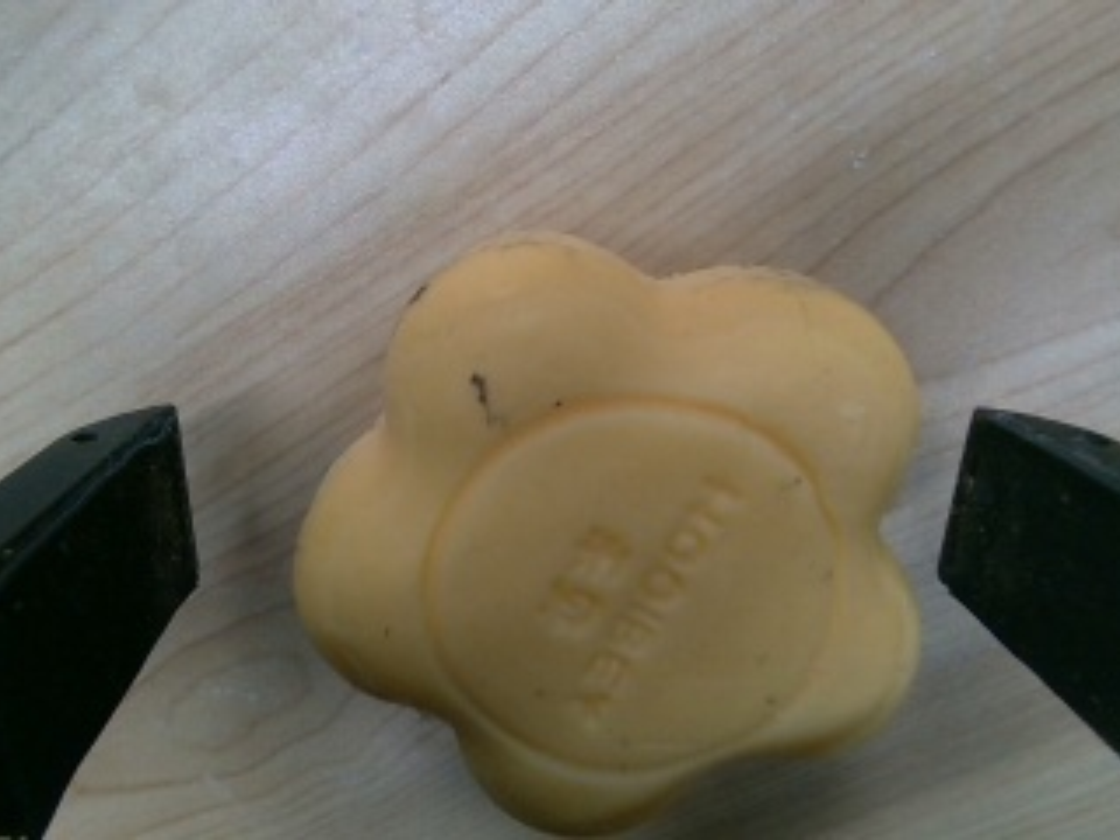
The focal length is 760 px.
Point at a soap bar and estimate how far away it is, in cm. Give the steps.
Position in the image: (603, 579)
Endpoints: (302, 533), (876, 533)
Size in pixels = 876 - 302 = 574 px
True size ≈ 5.4 cm
Depth = focal length × true size / size in pixels = 760 × 5.4 / 574 = 7.1 cm
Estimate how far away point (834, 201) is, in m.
0.092
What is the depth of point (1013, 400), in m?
0.099
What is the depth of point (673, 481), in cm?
6.6
